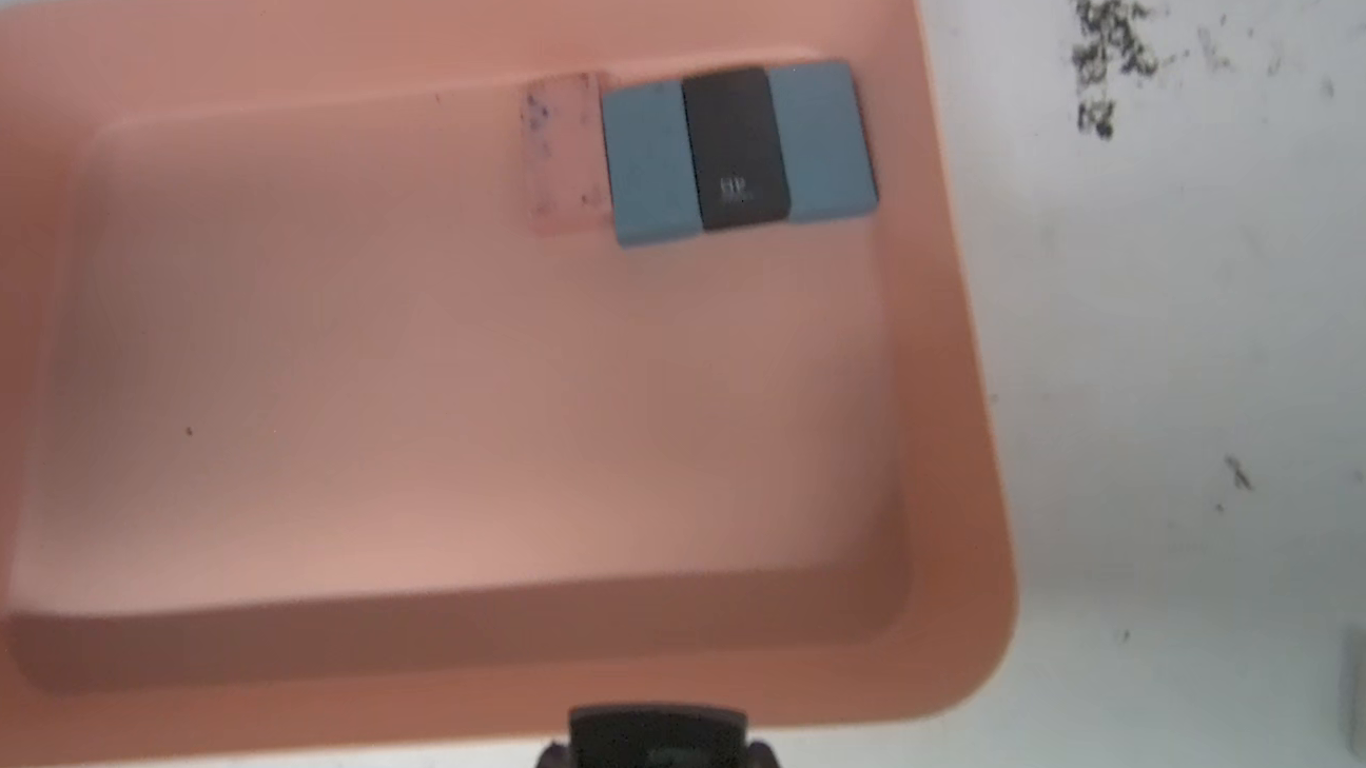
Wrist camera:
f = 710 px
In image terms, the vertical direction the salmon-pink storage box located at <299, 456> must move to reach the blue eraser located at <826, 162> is up.
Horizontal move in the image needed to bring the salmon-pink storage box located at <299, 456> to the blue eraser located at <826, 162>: right.
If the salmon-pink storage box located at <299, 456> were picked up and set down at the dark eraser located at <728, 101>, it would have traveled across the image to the right.
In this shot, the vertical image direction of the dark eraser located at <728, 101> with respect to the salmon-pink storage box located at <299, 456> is up.
